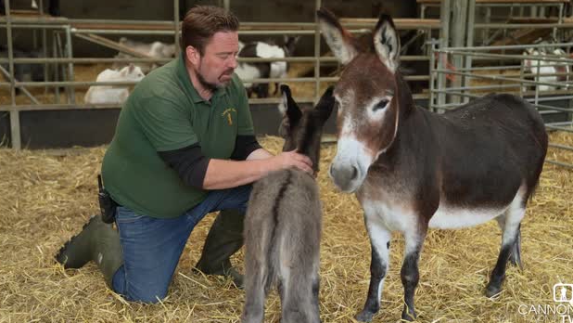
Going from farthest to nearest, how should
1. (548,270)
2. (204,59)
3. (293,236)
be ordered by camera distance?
1. (548,270)
2. (204,59)
3. (293,236)

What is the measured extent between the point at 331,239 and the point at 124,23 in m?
4.39

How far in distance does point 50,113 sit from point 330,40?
5479mm

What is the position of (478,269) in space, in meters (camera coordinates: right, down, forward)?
(1.38, 0.77, 4.27)

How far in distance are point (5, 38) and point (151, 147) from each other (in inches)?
427

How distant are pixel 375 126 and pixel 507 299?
1.71m

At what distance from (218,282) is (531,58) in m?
4.42

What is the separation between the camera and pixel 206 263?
4.16 meters

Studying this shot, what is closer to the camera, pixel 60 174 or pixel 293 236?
pixel 293 236

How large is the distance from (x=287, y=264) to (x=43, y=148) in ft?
18.5

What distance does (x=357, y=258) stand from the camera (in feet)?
14.8

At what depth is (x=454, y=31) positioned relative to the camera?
332 inches

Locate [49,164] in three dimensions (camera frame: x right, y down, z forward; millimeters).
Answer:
(-2778, 38, 6963)

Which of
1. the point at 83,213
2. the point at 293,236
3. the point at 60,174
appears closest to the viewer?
the point at 293,236

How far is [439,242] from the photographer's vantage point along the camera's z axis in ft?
15.5

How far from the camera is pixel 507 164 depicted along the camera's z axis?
11.7ft

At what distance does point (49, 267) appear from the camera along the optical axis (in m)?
4.26

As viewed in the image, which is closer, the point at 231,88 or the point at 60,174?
the point at 231,88

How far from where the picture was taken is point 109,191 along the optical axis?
12.4 feet

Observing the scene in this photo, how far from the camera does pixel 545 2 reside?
399 inches

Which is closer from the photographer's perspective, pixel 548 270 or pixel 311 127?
pixel 311 127

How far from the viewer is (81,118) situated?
765cm

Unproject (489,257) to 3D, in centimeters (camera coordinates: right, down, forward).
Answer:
(153, 72, 450)
